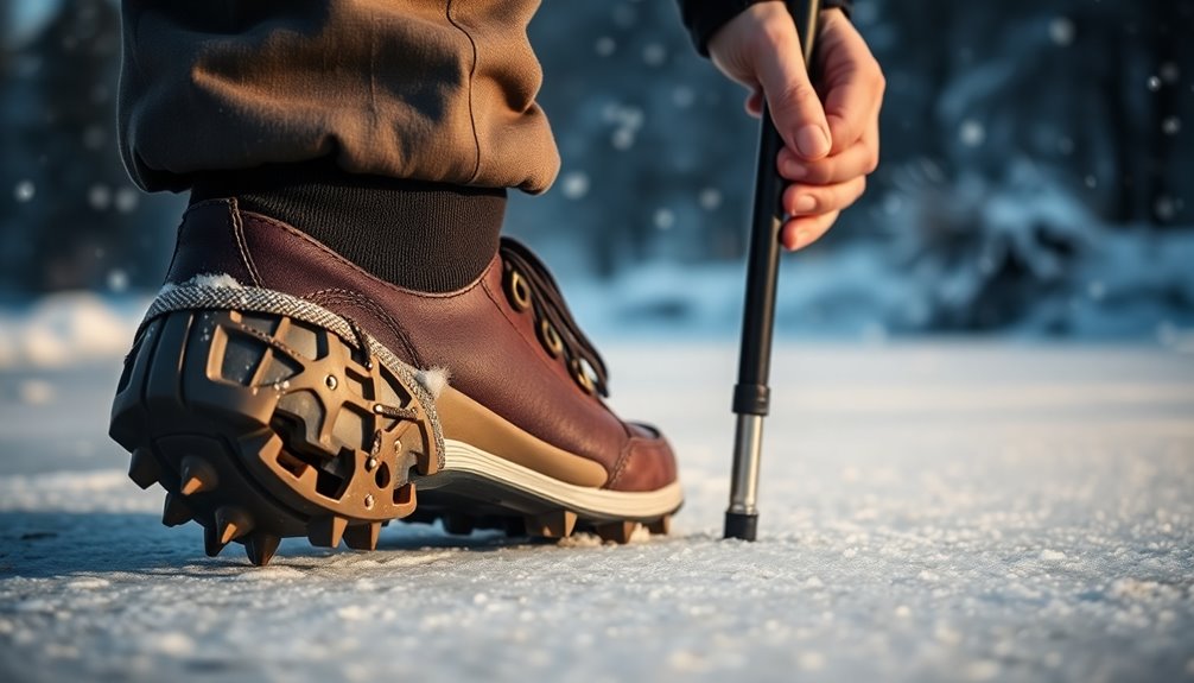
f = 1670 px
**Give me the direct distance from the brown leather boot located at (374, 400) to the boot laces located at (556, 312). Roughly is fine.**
19 cm

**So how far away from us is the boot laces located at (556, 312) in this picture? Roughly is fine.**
91 cm

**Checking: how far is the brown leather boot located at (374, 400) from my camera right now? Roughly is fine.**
74 cm

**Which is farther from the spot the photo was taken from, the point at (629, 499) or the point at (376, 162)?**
the point at (629, 499)

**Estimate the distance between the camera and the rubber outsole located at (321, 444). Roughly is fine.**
71 cm

